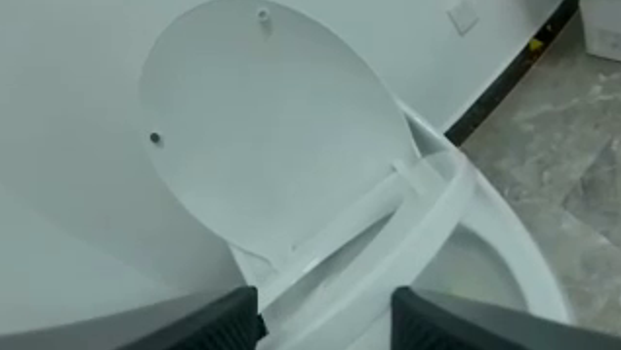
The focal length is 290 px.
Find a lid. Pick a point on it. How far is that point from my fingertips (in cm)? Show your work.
Where the fingertips would meet: at (303, 280), depth: about 10.7 cm
Lid: at (268, 124), depth: about 42.7 cm
Forward = object depth - fingertip depth = 42.7 - 10.7 = 32.0 cm
Right of the fingertips: about -7.2 cm
Down from the fingertips: about -8.0 cm
Distance = sqrt(forward^2 + right^2 + down^2) = sqrt(32.0^2 + (-7.2)^2 + (-8.0)^2) = 33.8 cm
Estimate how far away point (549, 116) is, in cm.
76.6
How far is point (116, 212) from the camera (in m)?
0.72
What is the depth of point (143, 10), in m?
0.57
